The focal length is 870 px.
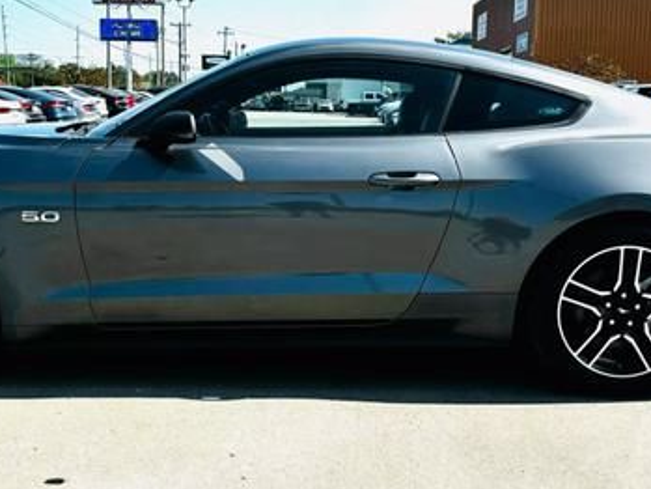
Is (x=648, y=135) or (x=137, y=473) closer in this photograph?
(x=137, y=473)

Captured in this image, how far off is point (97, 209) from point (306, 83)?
3.25 feet

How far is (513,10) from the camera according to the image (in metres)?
50.4

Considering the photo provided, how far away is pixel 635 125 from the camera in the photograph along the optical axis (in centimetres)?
362

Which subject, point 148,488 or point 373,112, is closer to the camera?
point 148,488

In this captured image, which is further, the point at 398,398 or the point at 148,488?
the point at 398,398

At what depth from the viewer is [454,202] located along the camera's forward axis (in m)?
3.44

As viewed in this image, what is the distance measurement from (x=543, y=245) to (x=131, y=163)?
1675mm

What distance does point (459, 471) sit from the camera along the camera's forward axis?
293cm

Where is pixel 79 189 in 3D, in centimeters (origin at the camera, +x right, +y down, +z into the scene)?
(-97, -22, 341)

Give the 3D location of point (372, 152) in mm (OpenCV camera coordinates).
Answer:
(186, -370, 3465)

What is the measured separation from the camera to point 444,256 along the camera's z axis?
3466 mm

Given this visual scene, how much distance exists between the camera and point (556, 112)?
11.9ft

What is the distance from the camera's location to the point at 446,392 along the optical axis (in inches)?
144

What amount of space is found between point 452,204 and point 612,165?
67 cm

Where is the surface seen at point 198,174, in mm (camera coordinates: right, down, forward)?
(-500, -276, 3400)

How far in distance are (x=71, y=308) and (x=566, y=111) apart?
86.1 inches

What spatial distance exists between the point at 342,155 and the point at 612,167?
109 centimetres

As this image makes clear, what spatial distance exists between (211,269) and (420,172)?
914mm

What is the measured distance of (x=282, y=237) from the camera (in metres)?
3.43

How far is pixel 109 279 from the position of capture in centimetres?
344
